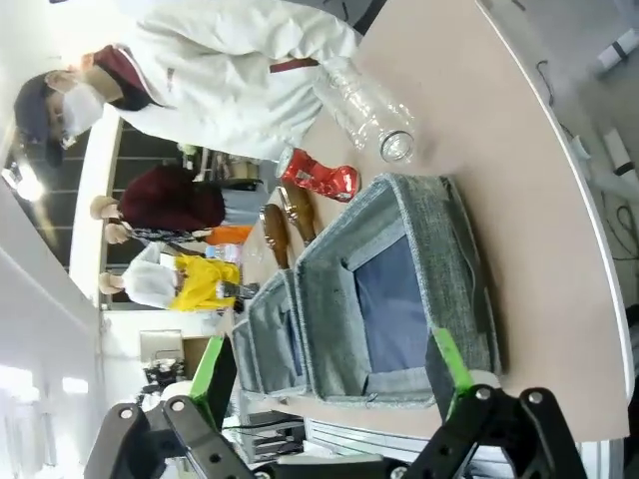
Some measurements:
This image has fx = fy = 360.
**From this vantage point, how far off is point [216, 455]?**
Around 7.5 cm

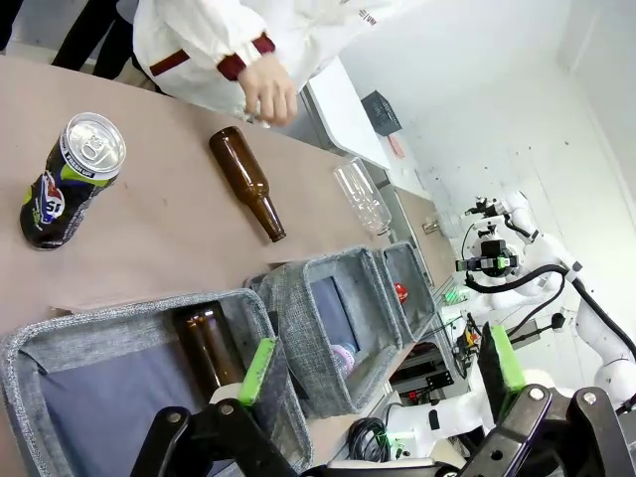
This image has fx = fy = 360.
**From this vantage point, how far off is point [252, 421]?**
Around 9.5 cm

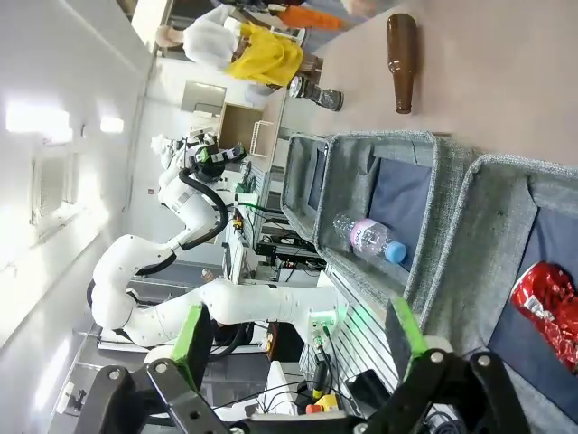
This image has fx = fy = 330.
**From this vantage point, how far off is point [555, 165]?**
Around 17.7 cm

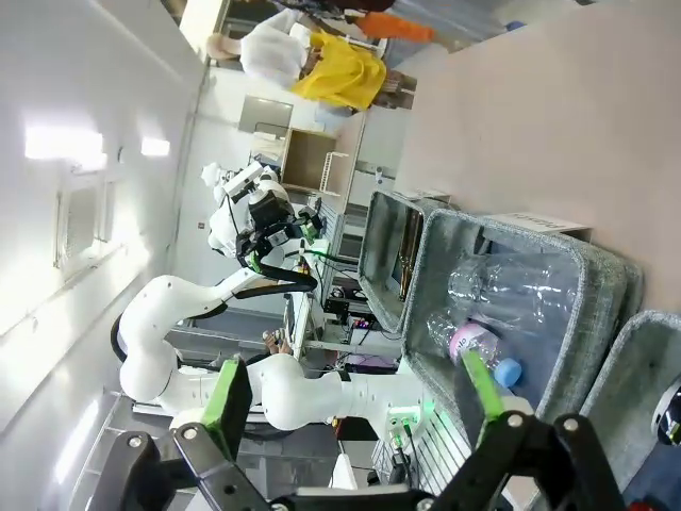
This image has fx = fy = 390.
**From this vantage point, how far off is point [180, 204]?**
Around 516.1 cm

